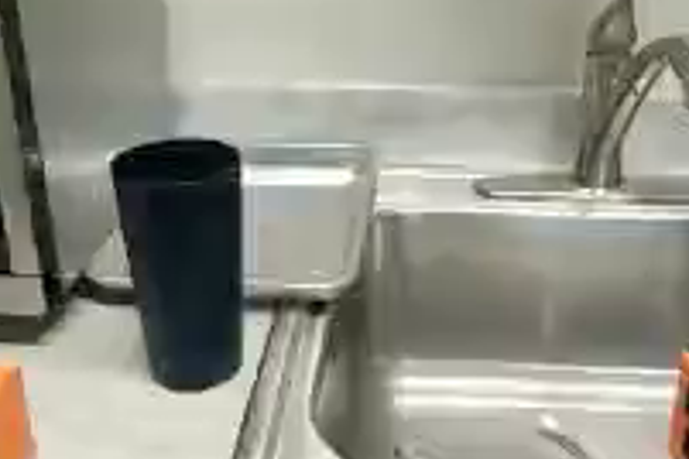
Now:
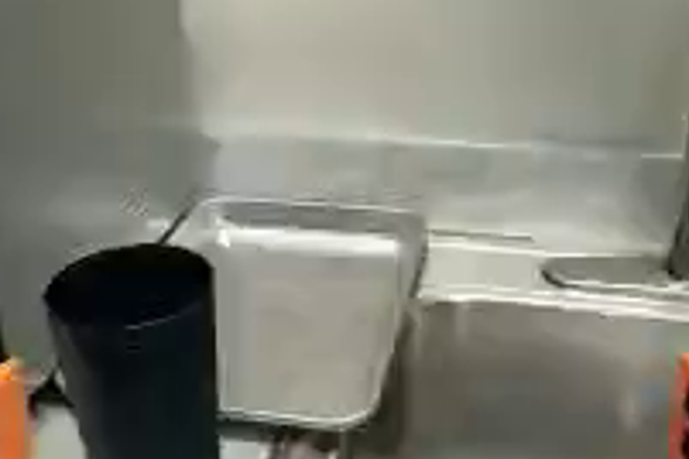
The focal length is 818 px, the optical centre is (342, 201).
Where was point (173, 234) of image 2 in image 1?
hidden
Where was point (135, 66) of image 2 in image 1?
[130, 20]
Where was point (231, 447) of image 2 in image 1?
[242, 315]
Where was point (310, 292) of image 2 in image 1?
[284, 210]
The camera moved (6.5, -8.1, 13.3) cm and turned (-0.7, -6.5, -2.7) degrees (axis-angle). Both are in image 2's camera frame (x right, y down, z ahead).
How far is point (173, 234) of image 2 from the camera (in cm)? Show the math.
Same point in image 1: hidden, so can't triangulate
Depth by eye ≈ 76.6 cm
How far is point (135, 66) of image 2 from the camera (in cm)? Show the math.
Same point in image 1: (130, 20)
Lens distortion: small
Corrected for the turn = (130, 20) rotated by (0.7, 6.5, 2.7) degrees = (235, 6)
Parallax in x = 235 - 135 = 100 px
Pixels from centre = 235 - 342 = -107 px
Depth = (focal length × move right - pixels from centre × move ahead) / parallax = (818 × 6.5 - (-107) × 13.3) / 100 = (5317 - (-1423.1)) / 100 = 6740.1 / 100 = 67.4 cm
